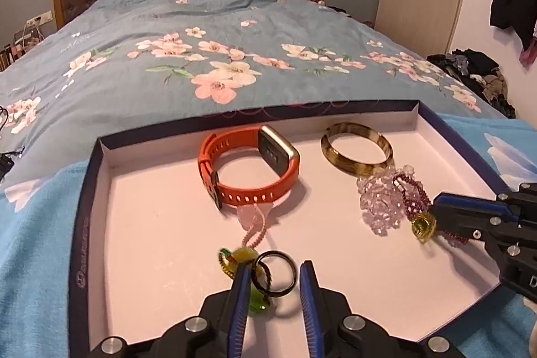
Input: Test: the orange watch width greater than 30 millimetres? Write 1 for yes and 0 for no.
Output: 1
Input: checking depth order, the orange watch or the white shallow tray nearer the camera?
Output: The white shallow tray
